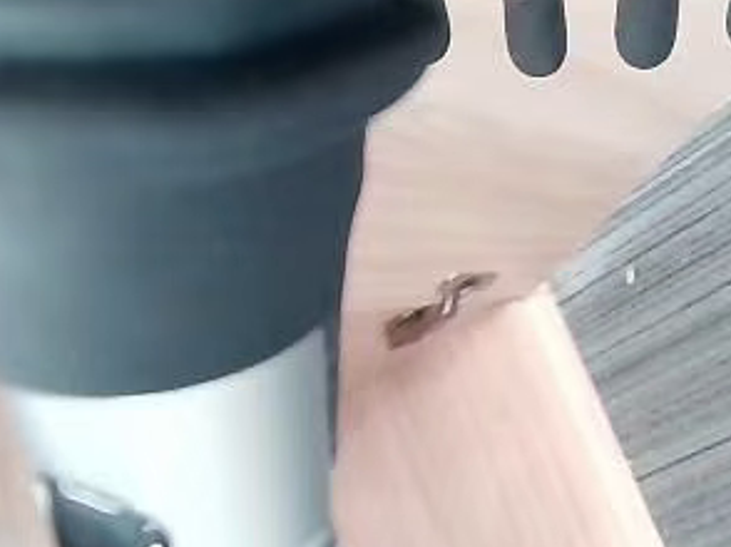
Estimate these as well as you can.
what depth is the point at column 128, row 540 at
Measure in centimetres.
I'd say 11.6 centimetres.
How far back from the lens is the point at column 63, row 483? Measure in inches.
Estimated at 4.4 inches.
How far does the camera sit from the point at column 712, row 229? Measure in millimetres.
674 millimetres or so.
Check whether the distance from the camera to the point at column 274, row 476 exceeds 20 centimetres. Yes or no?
no
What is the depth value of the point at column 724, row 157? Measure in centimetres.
About 66.7 centimetres.
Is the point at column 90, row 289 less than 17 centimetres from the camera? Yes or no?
yes
